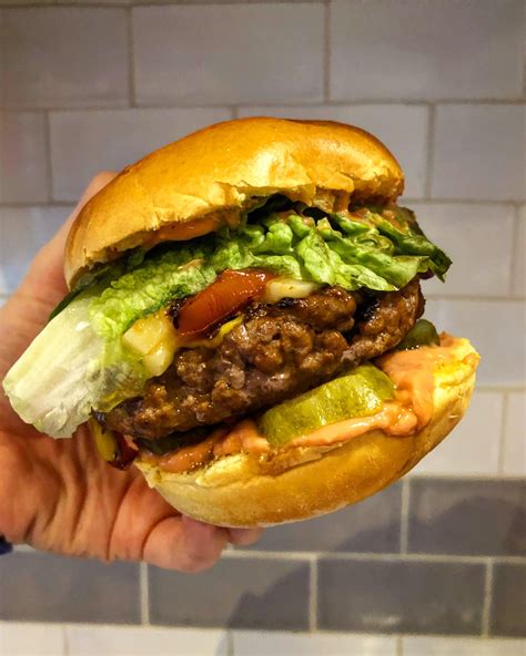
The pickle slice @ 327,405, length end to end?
approximately 1.7 inches
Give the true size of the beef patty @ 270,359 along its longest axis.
approximately 4.1 inches
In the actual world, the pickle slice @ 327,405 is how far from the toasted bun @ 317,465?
approximately 0.7 inches
